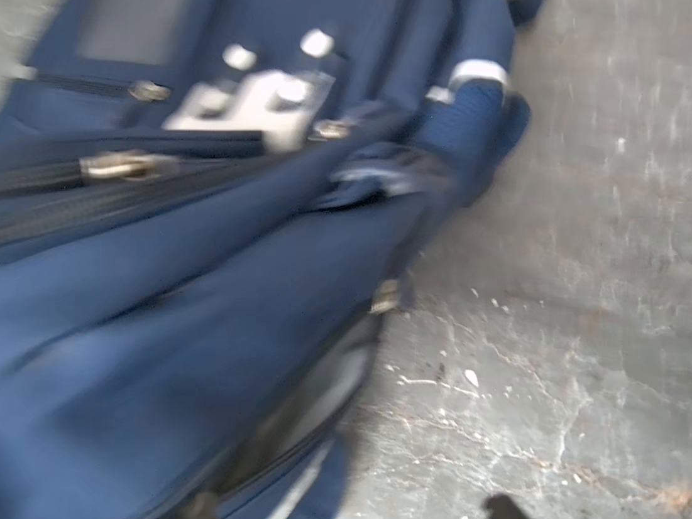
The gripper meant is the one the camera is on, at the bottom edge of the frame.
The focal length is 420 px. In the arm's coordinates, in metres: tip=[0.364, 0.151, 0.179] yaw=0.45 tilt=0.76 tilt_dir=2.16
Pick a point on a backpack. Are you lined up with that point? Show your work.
Backpack: pixel (100, 317)
Where the gripper would land if it went straight down: (397, 446)
Offset right in the picture ≈ -0.071 m
Offset up in the picture ≈ 0.042 m
Picture right, in the arm's axes = (cos(yaw), sin(yaw)) = (cos(0.45), sin(0.45)) = (0.900, 0.435)
Picture up, in the arm's axes = (-sin(yaw), cos(yaw)) = (-0.435, 0.900)
Move = offset right × picture right + offset up × picture up = -0.071 × (0.900, 0.435) + 0.042 × (-0.435, 0.900) = (-0.082, 0.007) m
Goal = tip + move = (0.364, 0.151) + (-0.082, 0.007) = (0.282, 0.158) m
Length of the move = √((-0.082)² + 0.007²) = 0.082 m
Lined up (within 0.02 m)? 0.082 ≥ 0.02, so no
